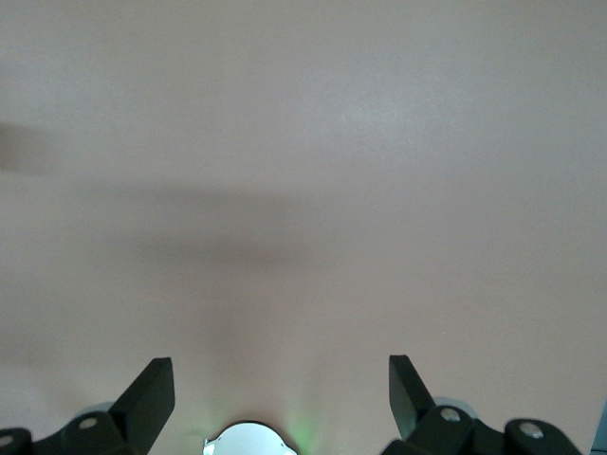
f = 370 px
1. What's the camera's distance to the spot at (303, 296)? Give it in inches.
26.2 in
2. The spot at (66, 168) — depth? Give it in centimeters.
62.2 cm
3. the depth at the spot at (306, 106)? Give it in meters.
0.589 m
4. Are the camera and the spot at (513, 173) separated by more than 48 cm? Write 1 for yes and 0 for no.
1
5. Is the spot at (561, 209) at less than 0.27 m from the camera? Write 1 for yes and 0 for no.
0
